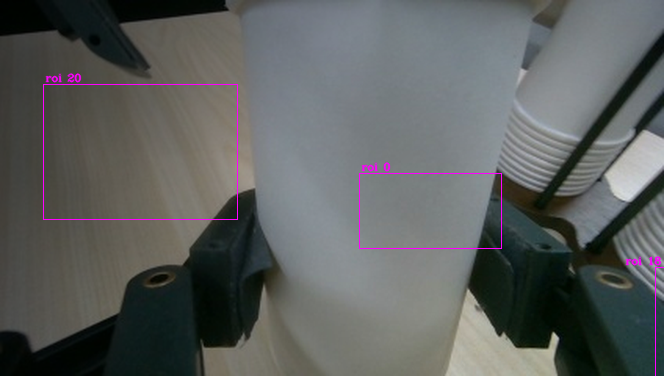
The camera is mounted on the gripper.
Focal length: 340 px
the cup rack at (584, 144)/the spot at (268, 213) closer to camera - The spot at (268, 213).
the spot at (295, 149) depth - 6.0 centimeters.
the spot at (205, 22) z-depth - 40.3 centimeters.
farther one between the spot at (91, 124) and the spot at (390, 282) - The spot at (91, 124).
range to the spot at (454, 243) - 6.7 centimeters.
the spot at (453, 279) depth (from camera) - 7.1 centimeters.
